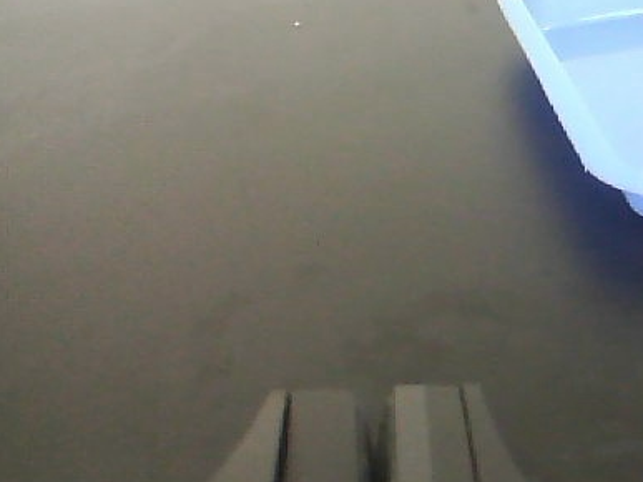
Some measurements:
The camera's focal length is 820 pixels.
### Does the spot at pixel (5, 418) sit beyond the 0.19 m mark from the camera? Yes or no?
yes

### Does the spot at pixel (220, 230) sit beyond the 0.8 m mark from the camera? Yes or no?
no

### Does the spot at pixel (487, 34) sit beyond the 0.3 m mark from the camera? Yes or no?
yes

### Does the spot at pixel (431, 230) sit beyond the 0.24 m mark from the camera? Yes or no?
yes

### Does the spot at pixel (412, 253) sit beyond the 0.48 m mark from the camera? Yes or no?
no

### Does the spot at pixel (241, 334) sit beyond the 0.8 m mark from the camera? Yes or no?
no

